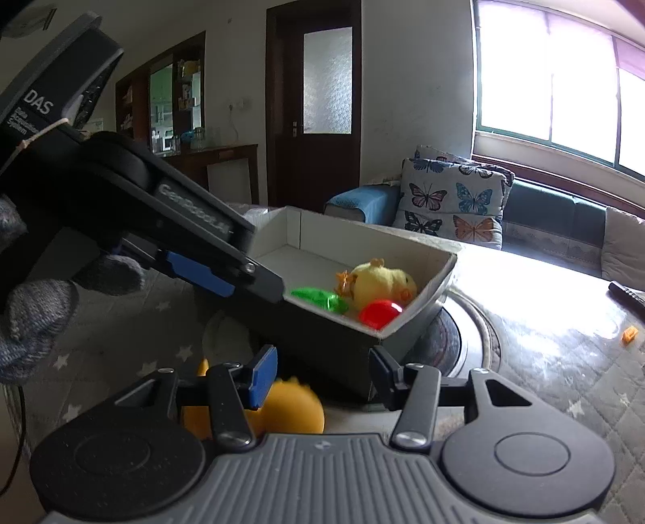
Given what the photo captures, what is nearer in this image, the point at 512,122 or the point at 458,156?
the point at 458,156

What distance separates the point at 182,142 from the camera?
98.18 inches

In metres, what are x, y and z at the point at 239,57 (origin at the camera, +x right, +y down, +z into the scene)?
(-0.763, -2.035, 2.134)

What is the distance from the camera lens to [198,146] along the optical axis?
249.8 cm

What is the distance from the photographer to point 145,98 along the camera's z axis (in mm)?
3198

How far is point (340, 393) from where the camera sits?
9.68 inches

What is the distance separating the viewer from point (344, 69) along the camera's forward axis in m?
2.081

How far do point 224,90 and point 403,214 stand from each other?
213.4cm

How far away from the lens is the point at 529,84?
66.75 inches

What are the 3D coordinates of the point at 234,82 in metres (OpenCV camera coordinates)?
(-0.820, -1.827, 2.271)

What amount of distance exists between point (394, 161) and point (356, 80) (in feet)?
2.214

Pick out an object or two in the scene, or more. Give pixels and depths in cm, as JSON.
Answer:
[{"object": "orange toy", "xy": [294, 411], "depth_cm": 17.6}]

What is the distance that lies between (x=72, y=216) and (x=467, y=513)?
6.58 inches

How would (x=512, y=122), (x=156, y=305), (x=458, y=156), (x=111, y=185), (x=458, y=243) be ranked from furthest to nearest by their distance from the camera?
(x=512, y=122) > (x=458, y=156) > (x=458, y=243) > (x=156, y=305) > (x=111, y=185)

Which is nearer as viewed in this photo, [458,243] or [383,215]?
[458,243]

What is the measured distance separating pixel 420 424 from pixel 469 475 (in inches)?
0.81

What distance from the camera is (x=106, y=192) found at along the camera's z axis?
0.086 meters

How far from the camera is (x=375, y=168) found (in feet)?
6.639
